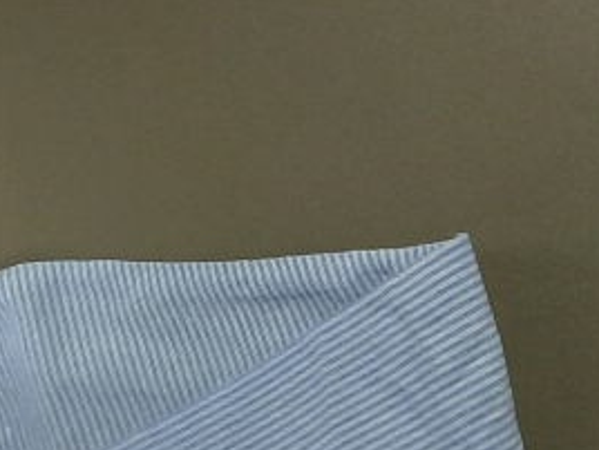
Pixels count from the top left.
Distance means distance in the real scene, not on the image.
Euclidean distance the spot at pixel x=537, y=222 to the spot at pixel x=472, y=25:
0.059m
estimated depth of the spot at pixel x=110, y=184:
0.315m
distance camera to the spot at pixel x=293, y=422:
0.286m
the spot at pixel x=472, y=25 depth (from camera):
0.287m
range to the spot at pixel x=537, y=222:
0.275m
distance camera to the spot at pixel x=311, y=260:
0.290m
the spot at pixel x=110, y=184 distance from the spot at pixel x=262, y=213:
0.050m
